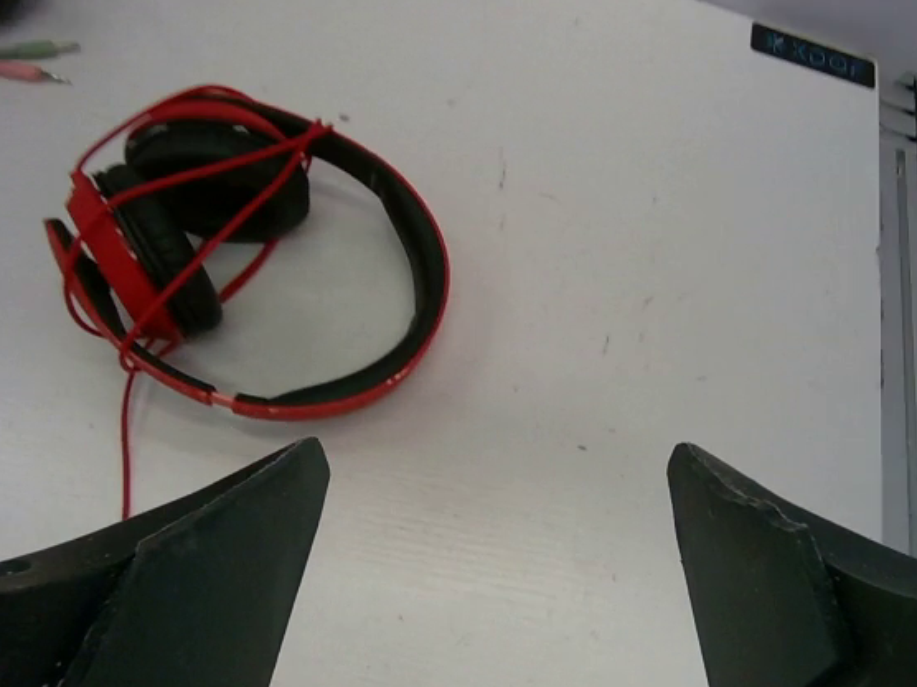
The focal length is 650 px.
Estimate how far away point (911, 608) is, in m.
0.062
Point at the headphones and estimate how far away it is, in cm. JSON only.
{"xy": [216, 160], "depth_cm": 30.6}
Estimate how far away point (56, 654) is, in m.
0.065
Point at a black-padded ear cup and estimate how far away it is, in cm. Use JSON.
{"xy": [165, 149], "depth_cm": 30.0}
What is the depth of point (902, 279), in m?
0.483
